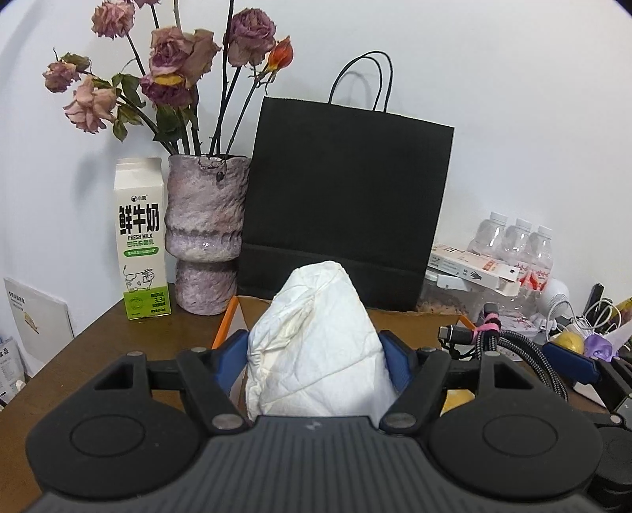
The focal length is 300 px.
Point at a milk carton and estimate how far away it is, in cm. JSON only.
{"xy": [139, 196], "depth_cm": 33.1}
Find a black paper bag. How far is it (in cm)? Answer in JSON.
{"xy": [347, 186], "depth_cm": 35.8}
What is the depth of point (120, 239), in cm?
33.4
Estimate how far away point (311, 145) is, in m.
0.347
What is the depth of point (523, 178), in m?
0.430
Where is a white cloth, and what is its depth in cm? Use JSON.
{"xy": [316, 360], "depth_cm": 12.4}
